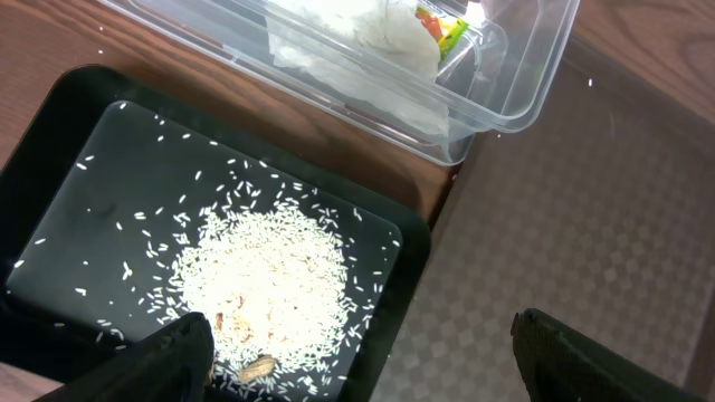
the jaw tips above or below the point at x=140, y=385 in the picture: Above.
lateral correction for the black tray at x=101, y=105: Left.
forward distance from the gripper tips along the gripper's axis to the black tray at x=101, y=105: 19.7 cm.
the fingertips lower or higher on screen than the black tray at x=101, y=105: Lower.
